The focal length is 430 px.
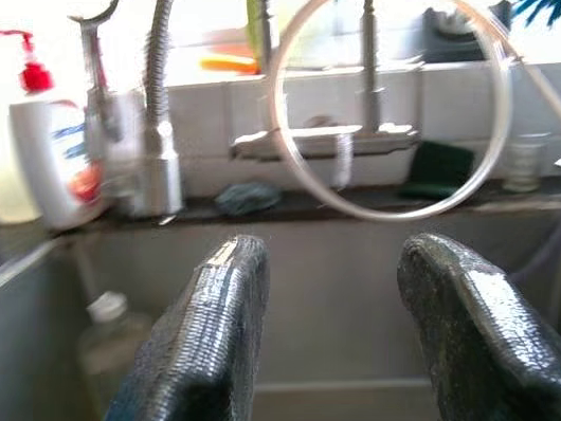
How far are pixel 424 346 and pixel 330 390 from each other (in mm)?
449

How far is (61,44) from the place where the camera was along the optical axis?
45.3cm

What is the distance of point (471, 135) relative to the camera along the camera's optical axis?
437 millimetres

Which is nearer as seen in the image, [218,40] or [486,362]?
[486,362]

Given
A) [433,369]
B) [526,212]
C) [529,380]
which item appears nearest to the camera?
[529,380]

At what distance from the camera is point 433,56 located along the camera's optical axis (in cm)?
46.1

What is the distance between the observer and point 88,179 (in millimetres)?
459

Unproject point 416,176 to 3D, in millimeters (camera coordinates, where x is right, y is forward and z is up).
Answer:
(149, 453, 38)

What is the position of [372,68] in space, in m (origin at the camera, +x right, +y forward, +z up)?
(0.087, 0.396, 0.135)

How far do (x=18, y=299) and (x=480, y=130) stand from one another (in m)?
0.474

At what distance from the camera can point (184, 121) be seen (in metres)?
0.464

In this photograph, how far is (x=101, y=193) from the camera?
0.471m

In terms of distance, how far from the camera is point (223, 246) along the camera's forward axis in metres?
0.087

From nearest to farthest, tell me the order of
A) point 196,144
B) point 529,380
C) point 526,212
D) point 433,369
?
1. point 529,380
2. point 433,369
3. point 526,212
4. point 196,144

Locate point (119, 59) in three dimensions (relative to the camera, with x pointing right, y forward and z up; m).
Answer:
(-0.169, 0.454, 0.158)

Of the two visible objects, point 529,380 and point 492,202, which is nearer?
point 529,380

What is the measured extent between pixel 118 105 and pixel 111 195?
0.320ft

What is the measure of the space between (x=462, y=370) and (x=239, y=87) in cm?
41.5

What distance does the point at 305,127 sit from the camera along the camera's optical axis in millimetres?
454

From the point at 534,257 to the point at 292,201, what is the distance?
0.848ft

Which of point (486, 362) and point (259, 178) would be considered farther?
point (259, 178)

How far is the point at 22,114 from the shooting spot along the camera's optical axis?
41.2 centimetres
